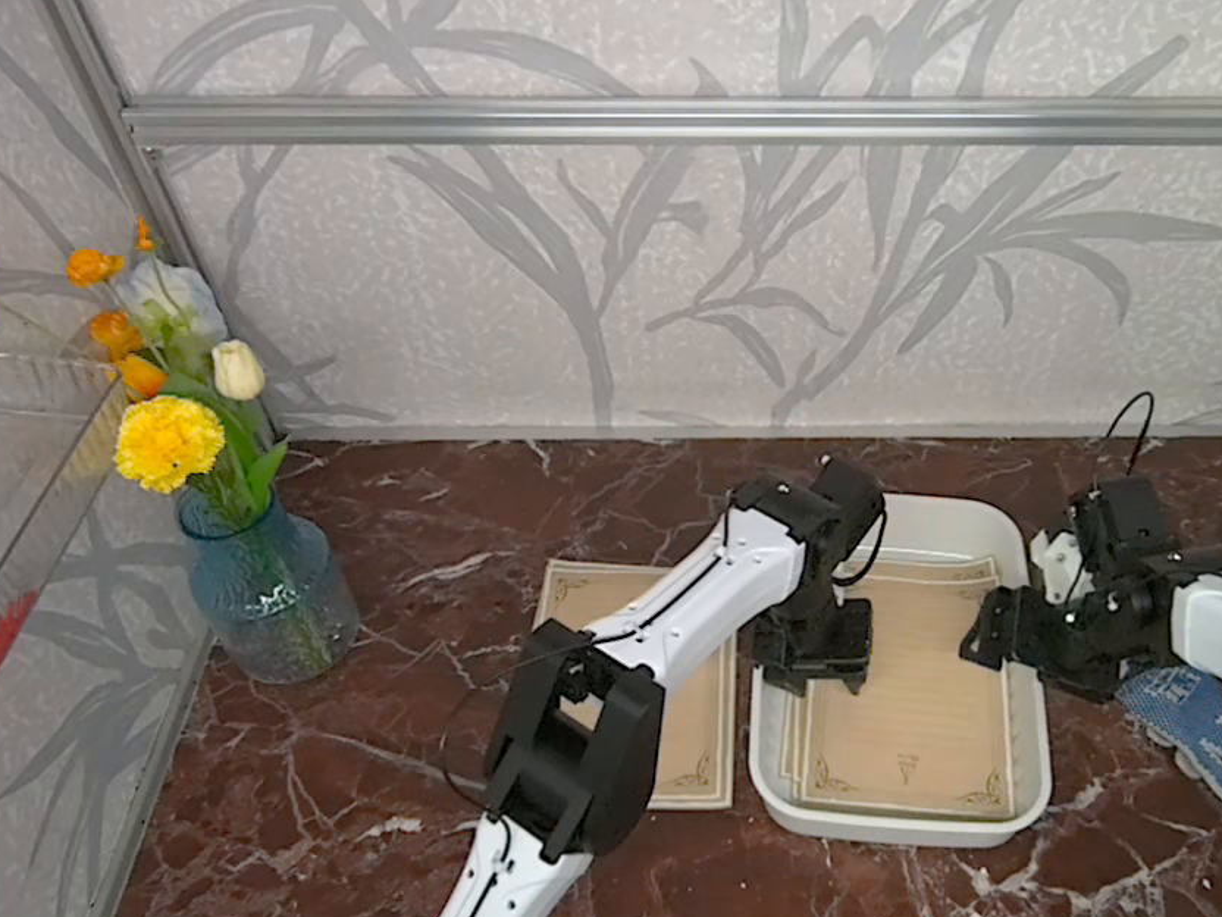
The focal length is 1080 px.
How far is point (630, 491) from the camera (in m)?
1.186
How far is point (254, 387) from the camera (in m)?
0.847
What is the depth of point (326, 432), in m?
1.256
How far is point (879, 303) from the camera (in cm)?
114.5
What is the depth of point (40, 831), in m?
0.887
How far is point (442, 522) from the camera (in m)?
1.160
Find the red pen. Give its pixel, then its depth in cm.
(9, 626), 68.3 cm
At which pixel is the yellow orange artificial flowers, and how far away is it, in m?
(191, 423), 0.790 m
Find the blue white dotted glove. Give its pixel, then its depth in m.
(1175, 709), 0.990 m
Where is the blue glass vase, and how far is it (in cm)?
(273, 600), 94.6 cm
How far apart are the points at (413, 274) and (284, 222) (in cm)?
12.9
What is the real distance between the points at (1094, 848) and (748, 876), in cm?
29.9
